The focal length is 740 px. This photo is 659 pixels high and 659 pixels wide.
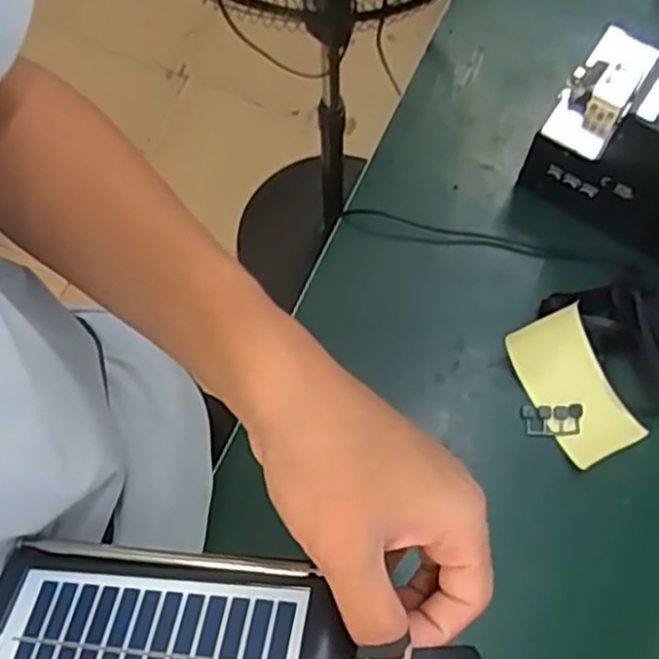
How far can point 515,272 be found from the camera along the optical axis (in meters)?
0.659

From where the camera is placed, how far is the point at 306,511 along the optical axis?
0.855 ft

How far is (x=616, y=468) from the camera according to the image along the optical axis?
0.584m

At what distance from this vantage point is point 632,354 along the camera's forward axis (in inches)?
23.84

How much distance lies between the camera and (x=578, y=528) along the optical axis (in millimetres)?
580

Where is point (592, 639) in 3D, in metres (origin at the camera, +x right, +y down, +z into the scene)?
(0.209, 0.246, 0.552)

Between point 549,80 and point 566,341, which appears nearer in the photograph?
point 566,341

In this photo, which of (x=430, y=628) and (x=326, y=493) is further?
(x=430, y=628)

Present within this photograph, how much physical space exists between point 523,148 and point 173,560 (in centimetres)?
52.8

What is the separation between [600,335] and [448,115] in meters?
0.258

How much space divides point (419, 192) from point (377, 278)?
0.293 ft

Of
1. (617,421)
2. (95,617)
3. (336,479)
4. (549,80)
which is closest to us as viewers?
(336,479)

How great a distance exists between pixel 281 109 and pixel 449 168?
3.242 ft

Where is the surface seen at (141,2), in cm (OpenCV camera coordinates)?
(-38.1, -66.1, 160.8)

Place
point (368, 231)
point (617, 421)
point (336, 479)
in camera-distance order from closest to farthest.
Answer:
point (336, 479) < point (617, 421) < point (368, 231)

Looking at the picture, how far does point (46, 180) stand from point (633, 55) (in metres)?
0.494

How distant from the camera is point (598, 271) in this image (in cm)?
64.4

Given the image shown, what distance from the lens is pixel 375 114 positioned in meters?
1.557

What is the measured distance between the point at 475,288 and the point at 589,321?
102mm

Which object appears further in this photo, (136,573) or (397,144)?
(397,144)

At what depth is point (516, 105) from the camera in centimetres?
73.9

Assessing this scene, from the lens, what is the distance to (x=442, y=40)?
2.501 feet

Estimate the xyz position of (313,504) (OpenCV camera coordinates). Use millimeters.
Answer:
(-5, 63, 258)
